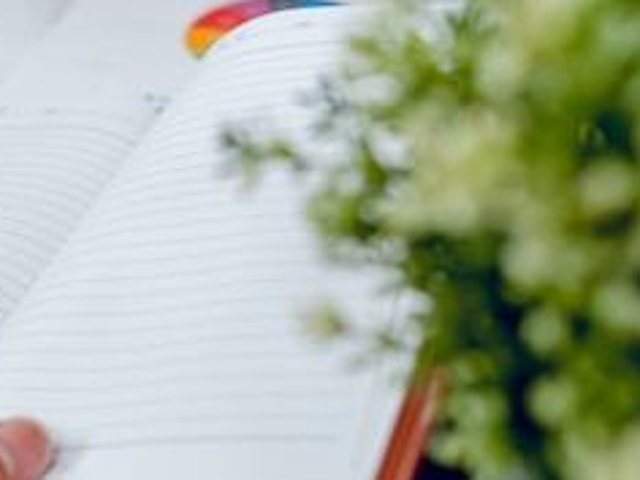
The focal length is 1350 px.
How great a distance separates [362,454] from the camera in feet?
1.69

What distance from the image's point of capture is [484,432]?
0.37 metres

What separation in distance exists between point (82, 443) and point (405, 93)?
0.24 metres

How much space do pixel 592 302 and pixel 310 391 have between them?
0.72 ft

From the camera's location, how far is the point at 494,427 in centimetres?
37

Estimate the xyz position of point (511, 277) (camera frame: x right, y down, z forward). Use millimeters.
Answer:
(48, 10, 354)

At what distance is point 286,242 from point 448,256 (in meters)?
0.20

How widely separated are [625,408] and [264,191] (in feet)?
1.08

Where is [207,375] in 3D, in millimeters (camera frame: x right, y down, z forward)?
(-46, 56, 556)

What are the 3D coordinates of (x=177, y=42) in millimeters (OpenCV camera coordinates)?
(-99, -136, 943)

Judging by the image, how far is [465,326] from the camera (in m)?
0.39

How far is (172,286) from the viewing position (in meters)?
0.60

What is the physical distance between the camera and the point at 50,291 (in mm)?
634

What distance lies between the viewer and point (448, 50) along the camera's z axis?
1.38 ft

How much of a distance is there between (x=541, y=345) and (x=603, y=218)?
34 mm

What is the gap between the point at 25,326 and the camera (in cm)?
61

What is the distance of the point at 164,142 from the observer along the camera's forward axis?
0.70 meters

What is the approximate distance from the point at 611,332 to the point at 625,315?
2 cm
